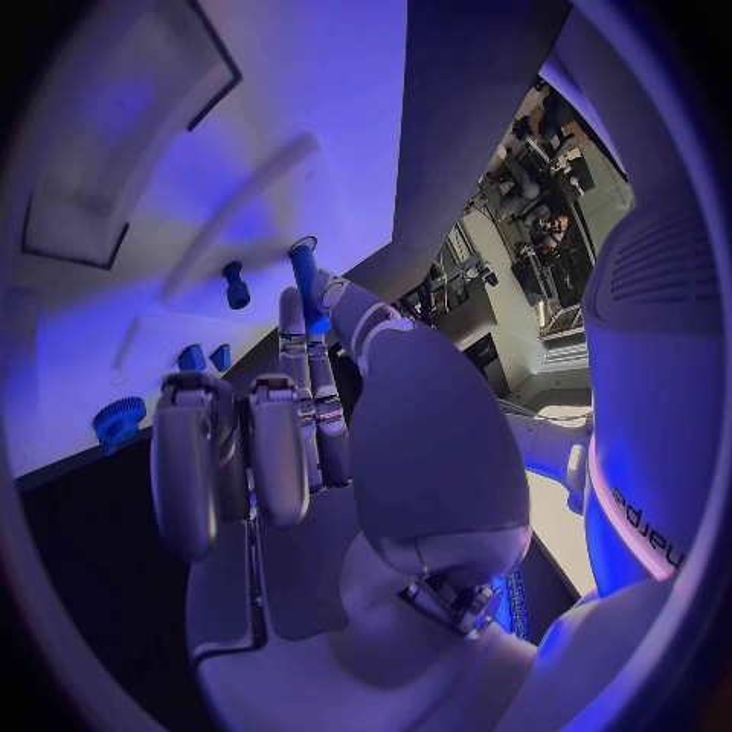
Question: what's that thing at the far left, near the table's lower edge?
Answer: it's a blue round piece with ridges around its edge, a bit like a gear.

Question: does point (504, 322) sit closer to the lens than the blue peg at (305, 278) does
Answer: nope

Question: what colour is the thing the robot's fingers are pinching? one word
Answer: blue

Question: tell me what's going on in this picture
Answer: a grey robot hand is pinching a blue cylindrical piece at a white table with a few other small blue parts on it, with a cluttered room in the background.

